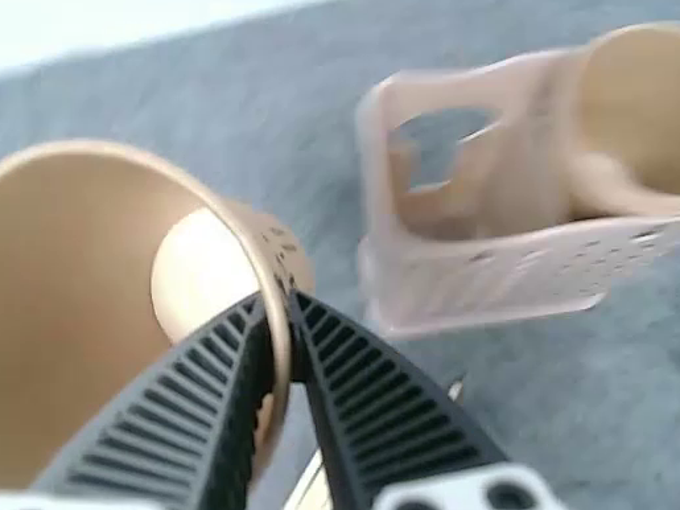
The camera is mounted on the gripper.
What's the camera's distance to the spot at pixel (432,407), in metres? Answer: About 0.10 m.
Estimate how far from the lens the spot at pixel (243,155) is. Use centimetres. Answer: About 39 cm.
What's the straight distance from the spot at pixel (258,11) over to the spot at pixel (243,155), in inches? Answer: About 5 in.
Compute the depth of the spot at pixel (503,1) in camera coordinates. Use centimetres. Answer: About 42 cm.
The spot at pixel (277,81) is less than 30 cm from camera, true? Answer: No.
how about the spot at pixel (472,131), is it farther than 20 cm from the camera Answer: Yes.
